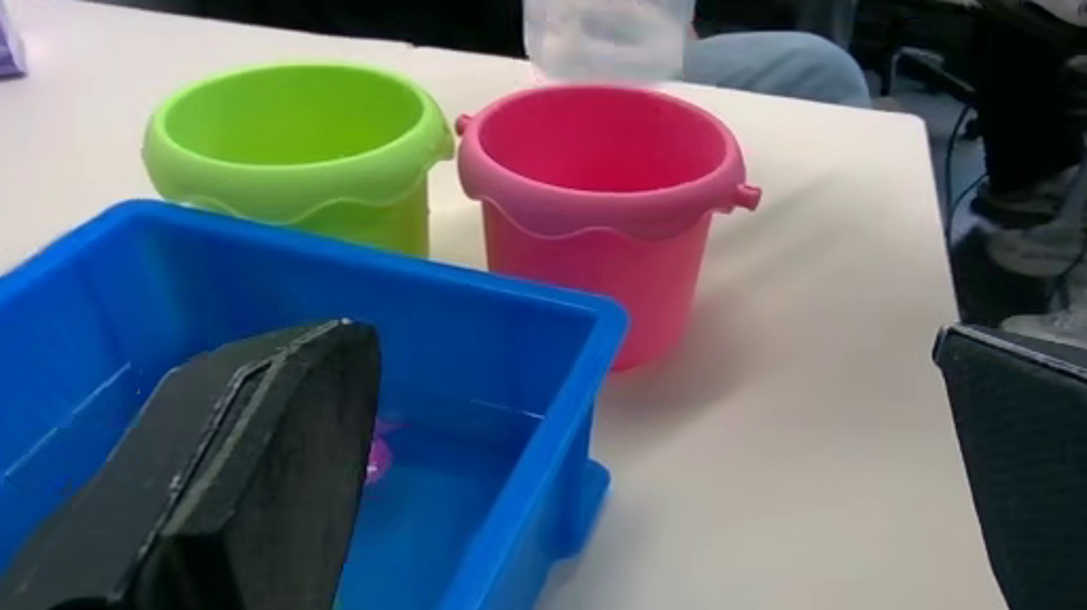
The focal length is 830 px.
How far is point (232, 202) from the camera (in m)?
0.307
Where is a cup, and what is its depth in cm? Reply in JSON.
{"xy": [363, 119], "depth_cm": 39.2}
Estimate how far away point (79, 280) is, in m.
0.281
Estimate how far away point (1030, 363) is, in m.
0.079
